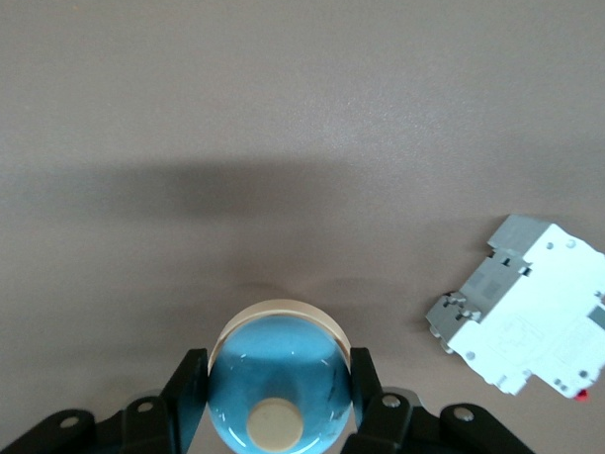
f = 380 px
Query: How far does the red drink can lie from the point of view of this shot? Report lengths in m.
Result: I don't see a red drink can.
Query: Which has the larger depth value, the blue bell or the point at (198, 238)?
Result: The point at (198, 238), I'd say.
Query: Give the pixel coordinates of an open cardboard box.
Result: I can't find the open cardboard box in this picture.
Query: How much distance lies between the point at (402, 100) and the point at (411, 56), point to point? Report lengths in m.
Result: ~0.021 m
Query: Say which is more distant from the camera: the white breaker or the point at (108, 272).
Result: My answer is the point at (108, 272).
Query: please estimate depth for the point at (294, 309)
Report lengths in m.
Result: Around 0.160 m.
